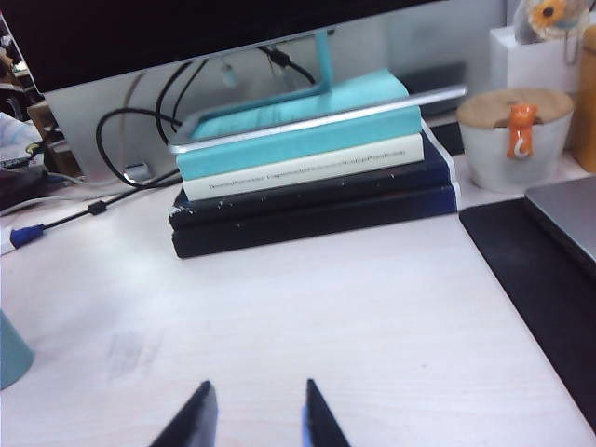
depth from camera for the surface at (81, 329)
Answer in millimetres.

Depth: 382 millimetres.

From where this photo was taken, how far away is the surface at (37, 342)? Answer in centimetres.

That's 37.8 centimetres.

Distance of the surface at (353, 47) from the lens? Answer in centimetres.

Around 59.7 centimetres.

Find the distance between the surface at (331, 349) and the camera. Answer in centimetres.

Close to 30.1 centimetres.

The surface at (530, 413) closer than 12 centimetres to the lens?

no

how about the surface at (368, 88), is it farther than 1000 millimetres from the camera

no

